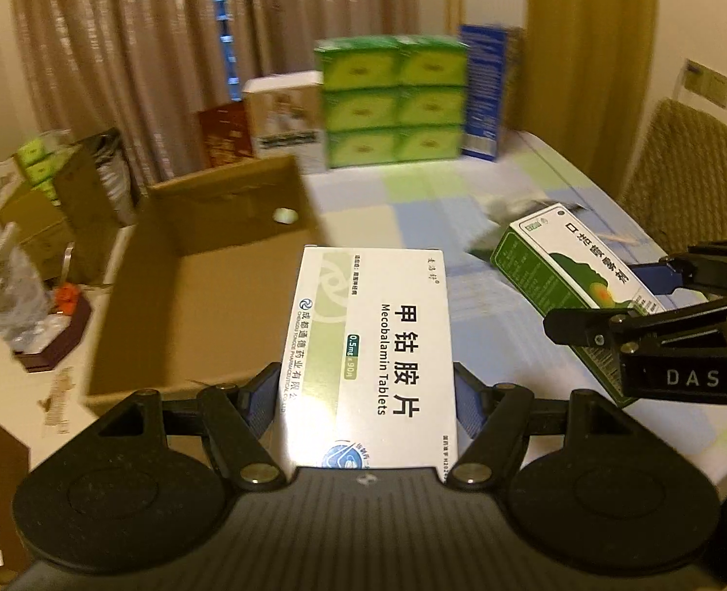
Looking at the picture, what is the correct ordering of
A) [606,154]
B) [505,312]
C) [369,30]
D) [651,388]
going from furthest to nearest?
[369,30], [606,154], [505,312], [651,388]

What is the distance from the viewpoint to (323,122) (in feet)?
1.961

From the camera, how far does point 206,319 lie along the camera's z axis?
1.385 feet

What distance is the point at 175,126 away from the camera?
1349 millimetres

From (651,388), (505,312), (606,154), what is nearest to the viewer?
(651,388)

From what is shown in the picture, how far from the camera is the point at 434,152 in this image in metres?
0.673

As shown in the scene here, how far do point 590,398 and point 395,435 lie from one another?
70mm

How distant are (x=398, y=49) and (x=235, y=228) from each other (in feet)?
1.313

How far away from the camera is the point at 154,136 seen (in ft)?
4.318

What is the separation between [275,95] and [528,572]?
25.98 inches

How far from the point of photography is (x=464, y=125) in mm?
657

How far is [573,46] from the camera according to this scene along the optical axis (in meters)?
0.639

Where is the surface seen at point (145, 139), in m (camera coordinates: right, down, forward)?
(-0.976, -0.686, 1.297)

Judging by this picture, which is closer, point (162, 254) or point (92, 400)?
point (92, 400)

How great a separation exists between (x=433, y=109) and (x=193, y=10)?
1215 millimetres

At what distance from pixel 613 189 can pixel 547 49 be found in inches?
23.21

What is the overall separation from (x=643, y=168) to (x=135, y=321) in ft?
4.068

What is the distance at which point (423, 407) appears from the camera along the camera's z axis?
13.1cm

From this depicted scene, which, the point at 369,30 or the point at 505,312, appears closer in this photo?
the point at 505,312

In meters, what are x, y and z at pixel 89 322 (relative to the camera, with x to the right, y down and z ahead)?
(-0.758, 0.082, 0.794)

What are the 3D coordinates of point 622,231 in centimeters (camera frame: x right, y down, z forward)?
(45.4, -10.8, 51.0)

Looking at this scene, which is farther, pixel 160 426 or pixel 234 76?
pixel 234 76

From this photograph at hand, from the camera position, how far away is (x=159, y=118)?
128.0 cm
